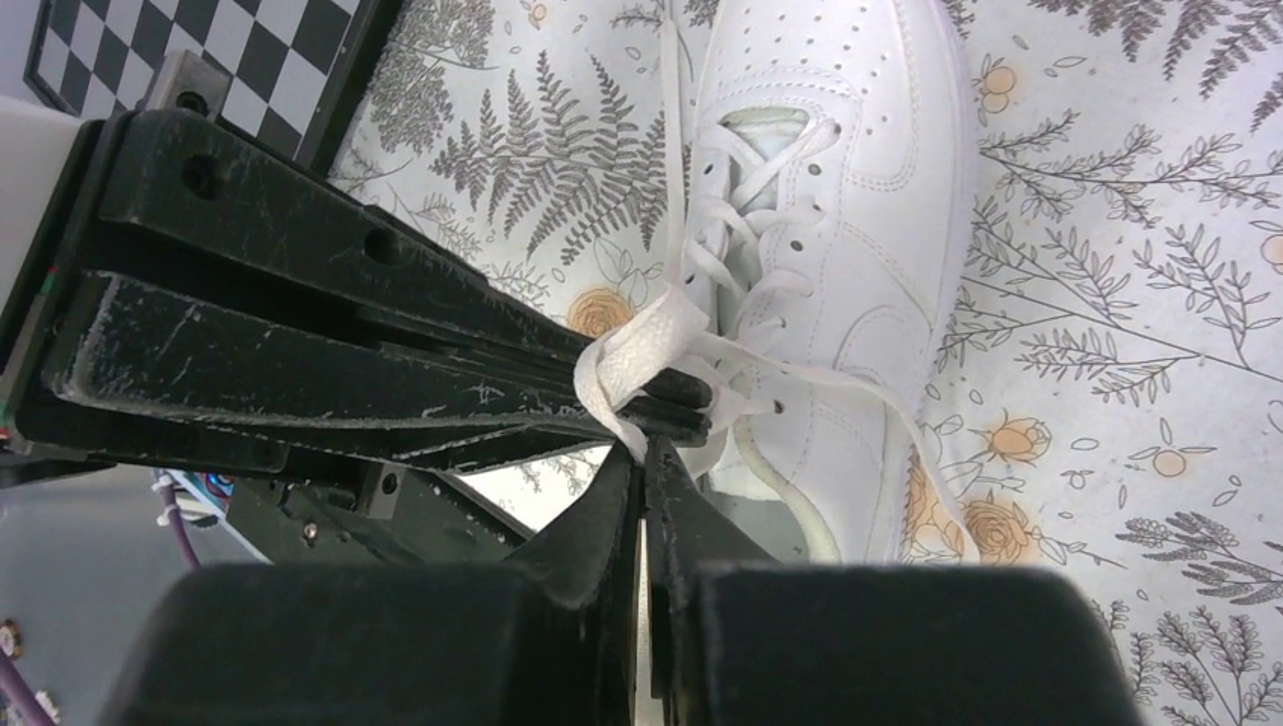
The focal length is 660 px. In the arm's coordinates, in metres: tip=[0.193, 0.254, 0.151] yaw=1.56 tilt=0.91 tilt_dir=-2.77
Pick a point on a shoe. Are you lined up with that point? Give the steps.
Shoe: pixel (826, 238)
Going straight down, the gripper lands at: (796, 394)
Offset right in the picture ~ 0.027 m
Offset up in the picture ~ 0.054 m
Picture right, in the arm's axes = (cos(yaw), sin(yaw)) = (cos(1.56), sin(1.56)) = (0.011, 1.000)
Picture up, in the arm's axes = (-sin(yaw), cos(yaw)) = (-1.000, 0.011)
Move = offset right * picture right + offset up * picture up = 0.027 * (0.011, 1.000) + 0.054 * (-1.000, 0.011) = (-0.054, 0.028) m
New position = tip + move = (0.193, 0.254) + (-0.054, 0.028) = (0.139, 0.282) m
Distance to move = sqrt((-0.054)**2 + 0.028**2) = 0.061 m
Lined up (within 0.02 m)? 0.061 >= 0.02, so no
